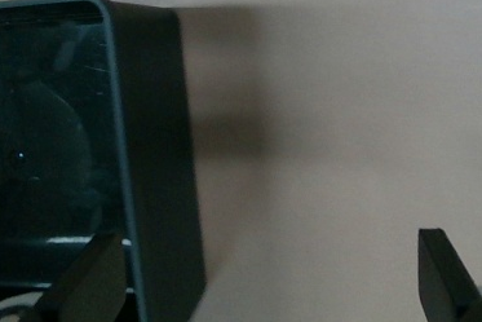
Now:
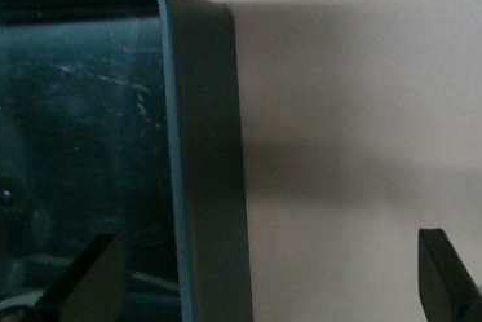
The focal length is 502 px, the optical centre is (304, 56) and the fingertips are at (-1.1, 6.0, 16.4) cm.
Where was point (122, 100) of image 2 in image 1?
[100, 83]
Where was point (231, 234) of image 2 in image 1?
[179, 193]
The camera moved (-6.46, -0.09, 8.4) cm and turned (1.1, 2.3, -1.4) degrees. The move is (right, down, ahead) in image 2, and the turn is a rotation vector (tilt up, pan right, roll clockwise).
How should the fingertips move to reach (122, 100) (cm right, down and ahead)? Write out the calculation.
Match in image 1: (100, 83)
Lens distortion: small
With the camera's turn undone = (100, 83) rotated by (-1.1, -2.3, 1.4) degrees = (75, 88)
Shift in x = 75 - 122 = -47 px
Pixels from centre = 75 - 304 = -229 px
Depth = (focal length * move right - pixels from centre * move ahead) / shift = (502 * (-6.46) - (-229) * 8.4) / (-47) = (-3242.92 - (-1923.6)) / (-47) = -1319.32 / (-47) = 28.1 cm
Right of the camera = (x - centre x) * depth / focal length = (122 - 304) * 28.1 / 502 = -10.2 cm
Down from the camera = (y - centre y) * depth / focal length = (100 - 56) * 28.1 / 502 = 2.5 cm
Offset = (right, down, depth) - fingertips = (-10.2, 2.5, 28.1) - (-1.1, 6.0, 16.4) = (-9.1, -3.5, 11.7) cm
Would the fingertips close on that exact spot? no
